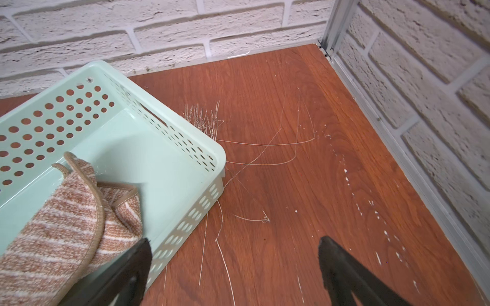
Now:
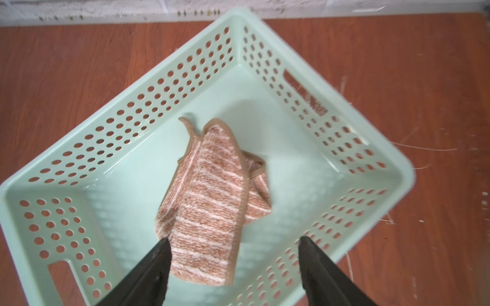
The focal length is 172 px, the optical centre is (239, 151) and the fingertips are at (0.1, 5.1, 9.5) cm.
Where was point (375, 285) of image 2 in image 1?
[260, 301]
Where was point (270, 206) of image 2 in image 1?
[136, 234]
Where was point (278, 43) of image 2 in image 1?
[128, 83]
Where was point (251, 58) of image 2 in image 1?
[127, 101]
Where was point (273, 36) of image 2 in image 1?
[124, 78]
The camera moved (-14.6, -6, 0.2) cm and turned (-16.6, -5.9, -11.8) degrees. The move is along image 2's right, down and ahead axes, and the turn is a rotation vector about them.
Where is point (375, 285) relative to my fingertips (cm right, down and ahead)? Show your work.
In image 1: (260, 301)
Lens distortion: small
With the camera's turn undone = (260, 301) rotated by (16.6, 5.9, 11.8) degrees = (251, 233)
Disparity in x = 251 − 375 = -124 px
Pixels from centre = 251 − 239 = 12 px
Depth = (focal length × move right − pixels from centre × move ahead) / disparity = (172 × (-14.6) − 12 × 0.2) / (-124) = (-2511.2 − 2.4) / (-124) = -2513.6 / (-124) = 20.3 cm
Right of the camera ≈ 16.2 cm
Down from the camera ≈ 14.9 cm
Offset = (right, down, depth) − fingertips = (16.2, 14.9, 20.3) − (0.1, 5.1, 9.5) = (16.1, 9.8, 10.8) cm
Between the fingers? no
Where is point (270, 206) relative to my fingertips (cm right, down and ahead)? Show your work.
In image 1: (136, 234)
Lens distortion: small
With the camera's turn undone = (136, 234) rotated by (16.6, 5.9, 11.8) degrees = (157, 159)
Disparity in x = 157 − 270 = -113 px
Pixels from centre = 157 − 239 = -82 px
Depth = (focal length × move right − pixels from centre × move ahead) / disparity = (172 × (-14.6) − (-82) × 0.2) / (-113) = (-2511.2 − (-16.4)) / (-113) = -2494.8 / (-113) = 22.1 cm
Right of the camera ≈ 4.0 cm
Down from the camera ≈ 6.6 cm
Offset = (right, down, depth) − fingertips = (4.0, 6.6, 22.1) − (0.1, 5.1, 9.5) = (3.9, 1.5, 12.6) cm
Between the fingers? no
